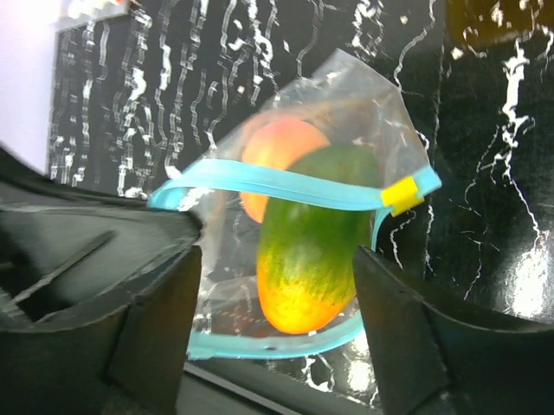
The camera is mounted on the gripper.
- What's the range from the camera to the spot at (259, 68)? Report lengths in centimetres.
- approximately 31.9 cm
- From where this photo was taken, how far away is the spot at (414, 399)? Report lengths in centimetres.
- approximately 8.5 cm
- Tell me how far it is between the spot at (118, 89) and the spot at (414, 399). Report lengths in centimetres.
- approximately 48.8 cm
